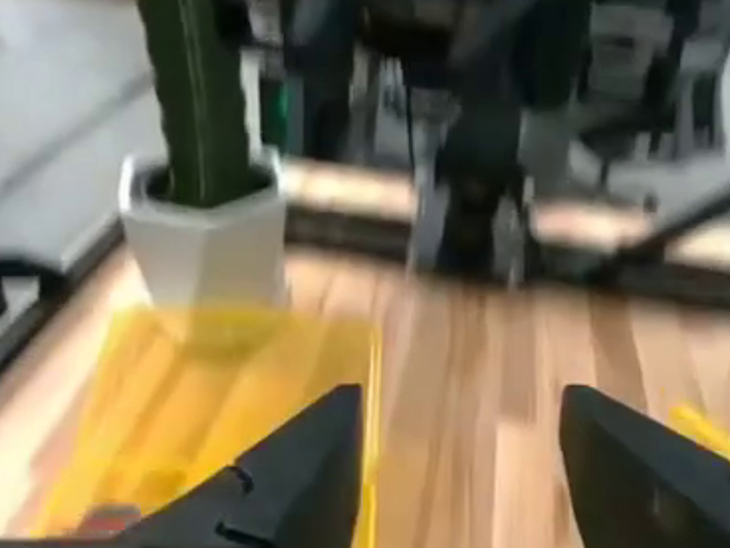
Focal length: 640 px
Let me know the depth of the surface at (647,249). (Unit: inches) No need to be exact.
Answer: 26 inches.
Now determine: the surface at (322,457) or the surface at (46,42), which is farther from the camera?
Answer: The surface at (46,42).
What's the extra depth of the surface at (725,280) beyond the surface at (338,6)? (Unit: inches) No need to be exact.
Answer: 18 inches.
